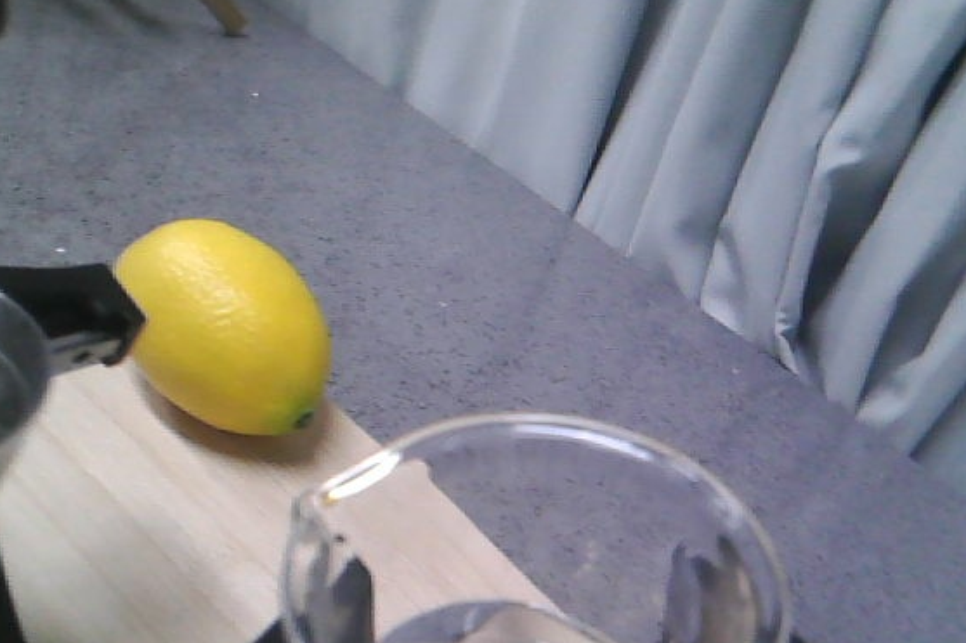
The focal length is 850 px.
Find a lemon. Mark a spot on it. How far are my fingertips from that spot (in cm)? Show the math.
Where the fingertips would meet: pixel (533, 621), depth ≈ 11.7 cm
Lemon: pixel (231, 347), depth ≈ 27.5 cm
Forward = object depth - fingertip depth = 27.5 - 11.7 = 15.8 cm
Right of the fingertips ≈ -9.7 cm
Down from the fingertips ≈ -4.6 cm
Distance = √(forward² + right² + down²) = √(15.8² + (-9.7)² + (-4.6)²) = 19.1 cm
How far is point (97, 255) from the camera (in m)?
0.399
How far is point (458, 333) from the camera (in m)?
0.460
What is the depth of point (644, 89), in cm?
58.4
